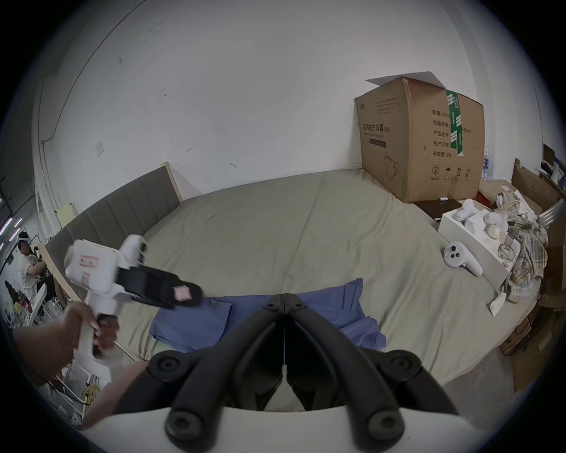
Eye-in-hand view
Say how much deeper the surface at (207, 162) sits than the surface at (344, 194).
A: 25.3 cm
B: 43.9 cm
B
Quick one: depth of the surface at (414, 124)?
A: 26.4 cm
B: 39.9 cm
B
I want the one farther from the camera, the surface at (301, 162) or the surface at (406, 118).
A: the surface at (301, 162)
B: the surface at (406, 118)
A
Tell me: the surface at (193, 199) or the surface at (210, 203), which is nearer the camera?
A: the surface at (210, 203)
B: the surface at (193, 199)
A
how far is the surface at (193, 199) from the surface at (210, 203) in real life
A: 18.1 cm
B: 4.8 cm
C: 9.4 cm
D: 35.0 cm
D
